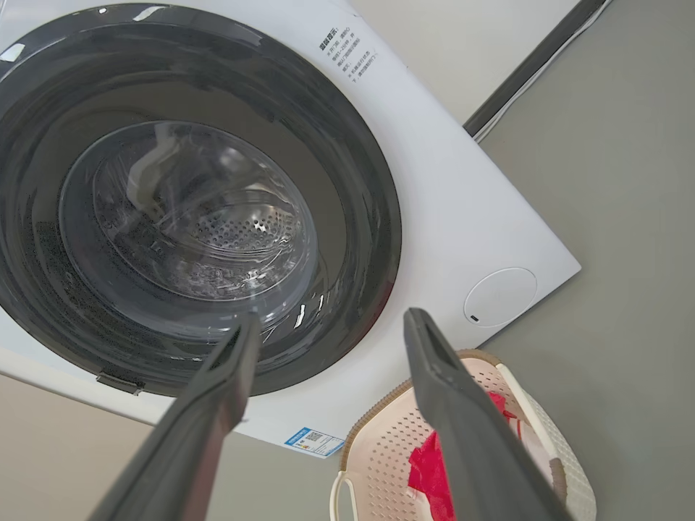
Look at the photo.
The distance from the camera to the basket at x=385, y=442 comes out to 58 cm.
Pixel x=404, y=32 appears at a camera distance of 94 cm.
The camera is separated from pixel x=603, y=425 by 45 cm.
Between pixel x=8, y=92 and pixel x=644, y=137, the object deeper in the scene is pixel x=644, y=137.
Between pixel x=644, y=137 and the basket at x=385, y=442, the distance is 70 cm.
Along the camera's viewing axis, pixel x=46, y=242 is 40 cm out.
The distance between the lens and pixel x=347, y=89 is 38 cm.
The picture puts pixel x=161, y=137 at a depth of 39 cm.
